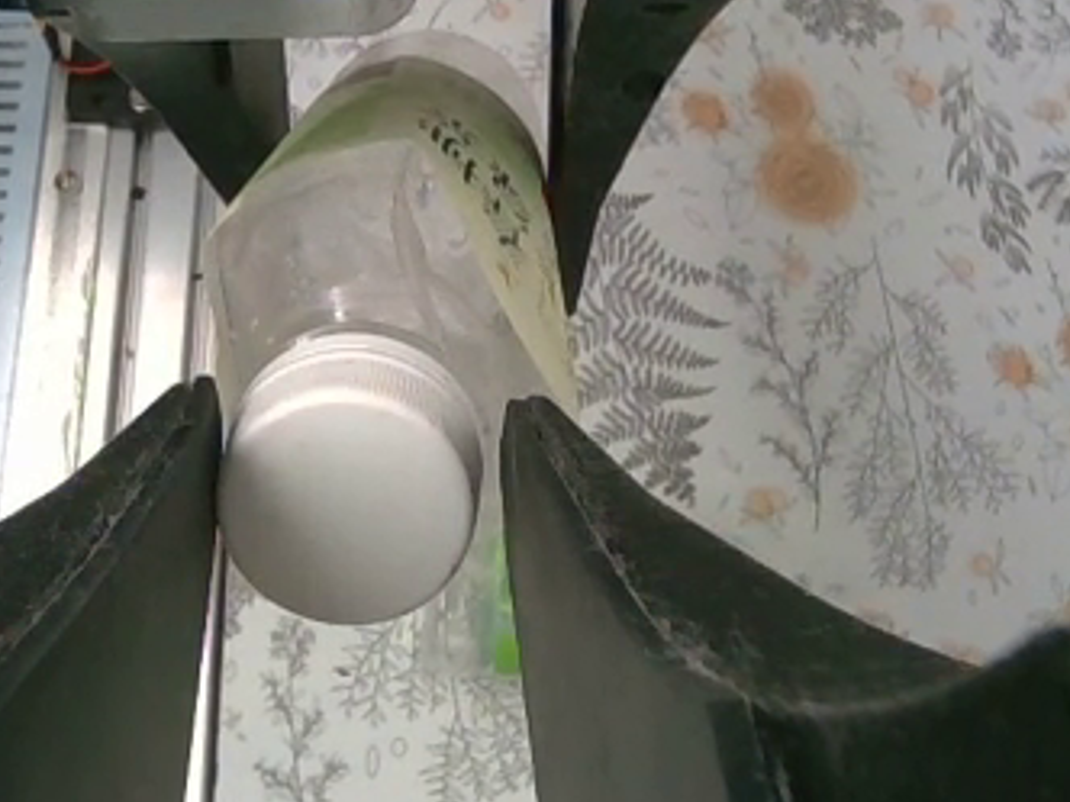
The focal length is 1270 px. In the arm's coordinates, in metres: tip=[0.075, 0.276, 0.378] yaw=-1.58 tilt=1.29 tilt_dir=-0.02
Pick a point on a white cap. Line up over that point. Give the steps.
White cap: pixel (352, 487)
Where the gripper would land: (358, 418)
Offset right in the picture: about -0.001 m
Offset up in the picture: about -0.009 m
Picture right, in the arm's axes = (cos(yaw), sin(yaw)) = (cos(-1.58), sin(-1.58)) = (-0.009, -1.000)
Picture up, in the arm's axes = (-sin(yaw), cos(yaw)) = (1.000, -0.009)
Move = offset right * picture right + offset up * picture up = -0.001 * (-0.009, -1.000) + (-0.009) * (1.000, -0.009) = (-0.009, 0.001) m
Target = tip + move = (0.075, 0.276) + (-0.009, 0.001) = (0.066, 0.277) m
Distance to move = sqrt((-0.009)^2 + 0.001^2) = 0.009 m
Lined up already (within 0.02 m)? 0.009 < 0.02, so yes
